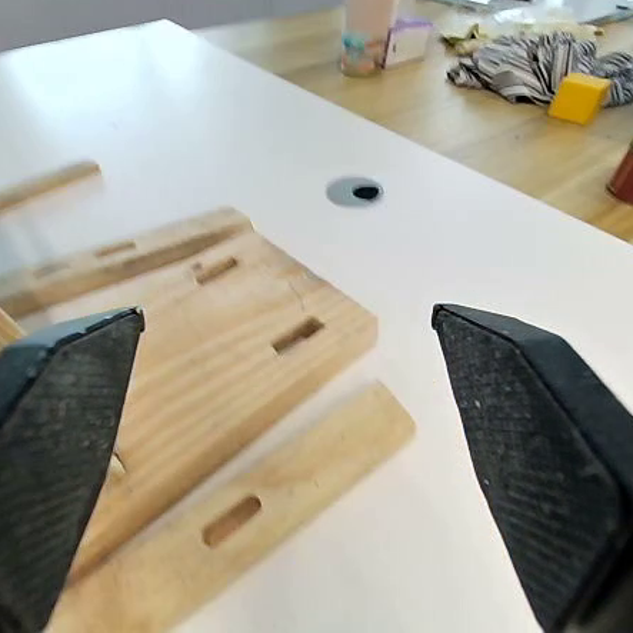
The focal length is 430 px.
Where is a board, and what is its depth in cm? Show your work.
Location: (156, 582)
Edge pixels: (210, 494), (255, 562)
Size in pixels = sqrt((255 - 210)^2 + (562 - 494)^2) = 82 px
Physical size: about 3.7 cm
Depth = focal length * physical size / size in pixels = 430 * 3.7 / 82 = 19.4 cm
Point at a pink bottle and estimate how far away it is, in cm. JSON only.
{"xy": [363, 57], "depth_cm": 63.8}
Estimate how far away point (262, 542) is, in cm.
20.1
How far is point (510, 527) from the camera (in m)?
0.071
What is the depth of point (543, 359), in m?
0.066
